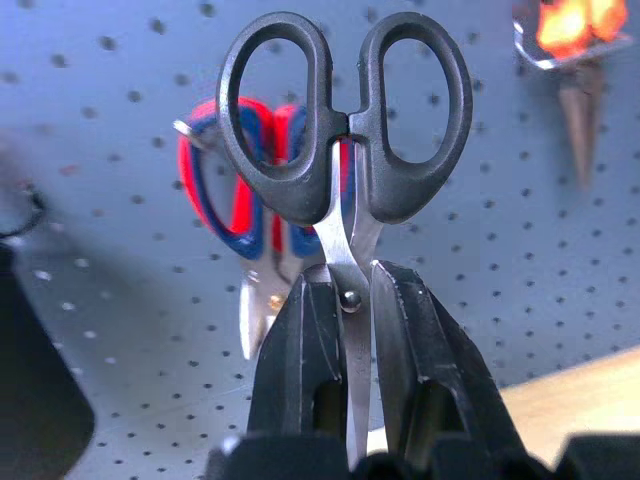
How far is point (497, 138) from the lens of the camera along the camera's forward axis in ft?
0.752

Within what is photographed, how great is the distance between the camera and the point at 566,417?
0.279 meters

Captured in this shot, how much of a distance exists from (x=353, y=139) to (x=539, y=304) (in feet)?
0.868

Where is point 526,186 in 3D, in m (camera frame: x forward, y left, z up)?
(0.247, -0.130, 0.035)

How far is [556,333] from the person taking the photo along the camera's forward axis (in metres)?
0.316

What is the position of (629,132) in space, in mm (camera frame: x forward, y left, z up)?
(237, -189, 67)

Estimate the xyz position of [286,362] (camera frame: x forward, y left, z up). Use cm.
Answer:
(6.9, 0.6, -2.1)

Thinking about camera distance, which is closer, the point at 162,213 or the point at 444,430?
the point at 444,430

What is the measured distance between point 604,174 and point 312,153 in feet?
0.787

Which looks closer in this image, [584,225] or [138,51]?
[138,51]

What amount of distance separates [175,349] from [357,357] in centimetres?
20.9

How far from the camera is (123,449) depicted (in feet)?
1.062

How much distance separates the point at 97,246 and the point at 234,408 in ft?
0.549

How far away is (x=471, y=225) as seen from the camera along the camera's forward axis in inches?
10.06

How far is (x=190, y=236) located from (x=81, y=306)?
8.8 cm

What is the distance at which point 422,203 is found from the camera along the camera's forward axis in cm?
10.3

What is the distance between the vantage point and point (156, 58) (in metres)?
0.188

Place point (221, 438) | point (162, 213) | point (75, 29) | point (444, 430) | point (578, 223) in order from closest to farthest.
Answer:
point (444, 430)
point (75, 29)
point (162, 213)
point (578, 223)
point (221, 438)

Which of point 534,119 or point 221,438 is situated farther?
point 221,438

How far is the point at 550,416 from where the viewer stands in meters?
0.282

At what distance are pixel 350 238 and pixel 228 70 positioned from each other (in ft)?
0.173

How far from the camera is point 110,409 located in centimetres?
29.8

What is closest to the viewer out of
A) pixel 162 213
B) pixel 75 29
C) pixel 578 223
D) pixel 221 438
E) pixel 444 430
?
pixel 444 430
